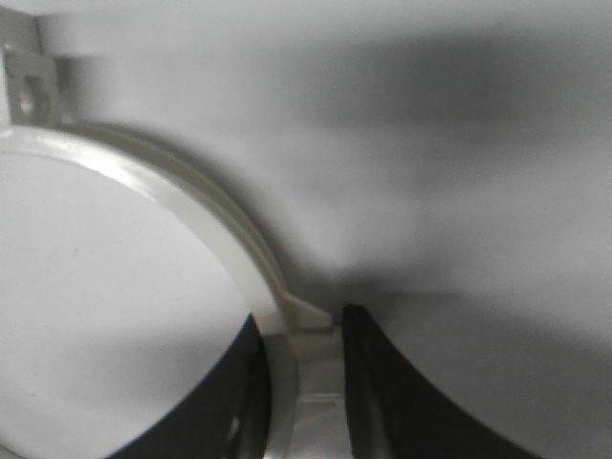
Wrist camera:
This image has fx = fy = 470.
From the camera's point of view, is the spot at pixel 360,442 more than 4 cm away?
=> yep
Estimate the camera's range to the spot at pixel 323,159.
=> 11.5 cm
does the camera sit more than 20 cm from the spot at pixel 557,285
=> nope
